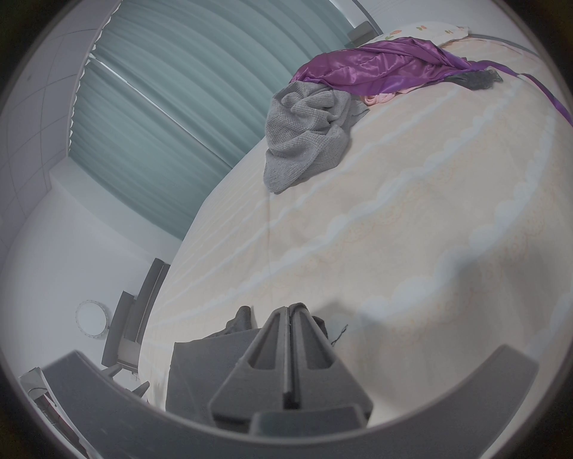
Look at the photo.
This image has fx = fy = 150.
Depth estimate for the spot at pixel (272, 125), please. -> 211 mm
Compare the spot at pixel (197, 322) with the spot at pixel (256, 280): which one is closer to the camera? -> the spot at pixel (256, 280)
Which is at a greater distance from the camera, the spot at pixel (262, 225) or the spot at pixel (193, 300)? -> the spot at pixel (193, 300)
